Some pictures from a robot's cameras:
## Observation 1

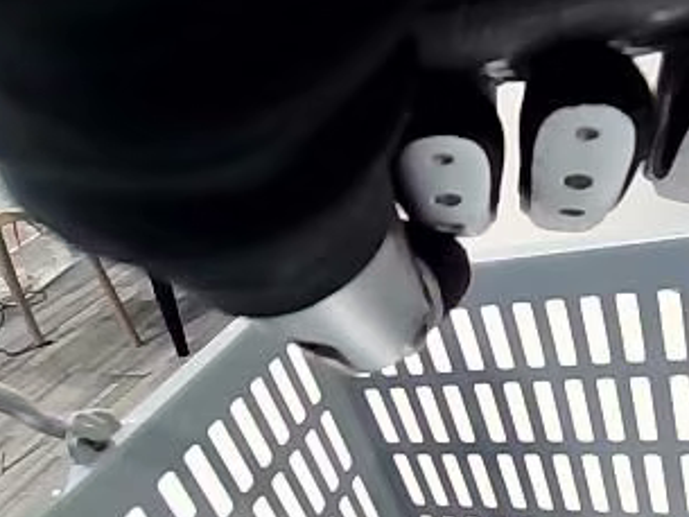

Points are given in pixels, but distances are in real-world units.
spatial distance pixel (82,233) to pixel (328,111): 3.2cm
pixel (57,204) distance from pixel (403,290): 4.3cm
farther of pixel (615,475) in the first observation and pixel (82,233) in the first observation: pixel (615,475) in the first observation
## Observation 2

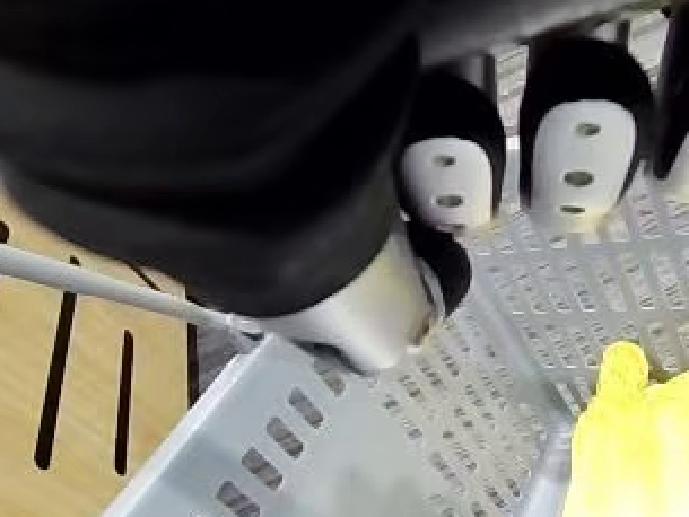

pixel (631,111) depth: 8.5cm
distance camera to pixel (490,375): 34.2cm
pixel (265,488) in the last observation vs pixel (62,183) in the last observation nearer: pixel (62,183) in the last observation
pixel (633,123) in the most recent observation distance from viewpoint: 8.7cm
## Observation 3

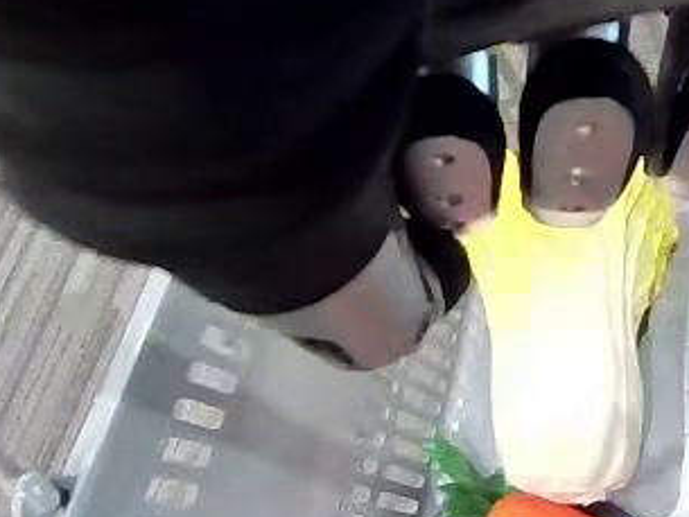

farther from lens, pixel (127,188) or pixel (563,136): pixel (563,136)
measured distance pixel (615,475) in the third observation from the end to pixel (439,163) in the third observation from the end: 28.1cm
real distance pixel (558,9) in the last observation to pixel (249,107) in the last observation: 3.0cm
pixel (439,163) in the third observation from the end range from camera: 8.2cm
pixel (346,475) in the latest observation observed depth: 29.8cm
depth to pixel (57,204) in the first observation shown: 7.5cm
